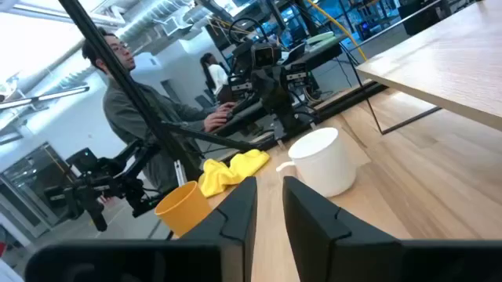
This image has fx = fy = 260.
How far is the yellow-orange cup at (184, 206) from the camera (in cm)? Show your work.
True size: about 7.3 cm
Edge pixels: (165, 222), (201, 194)
Apparent size = sqrt((201 - 165)^2 + (222 - 194)^2) = 46 px
Distance from the camera = focal length * true size / apparent size = 260 * 7.3 / 46 = 41.3 cm
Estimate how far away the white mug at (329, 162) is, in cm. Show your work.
True size: about 11.2 cm
Edge pixels: (293, 143), (354, 176)
Apparent size = sqrt((354 - 293)^2 + (176 - 143)^2) = 69 px
Distance from the camera = focal length * true size / apparent size = 260 * 11.2 / 69 = 42.2 cm
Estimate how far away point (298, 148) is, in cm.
42.0
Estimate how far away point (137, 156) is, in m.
0.942
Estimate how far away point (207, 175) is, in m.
0.735
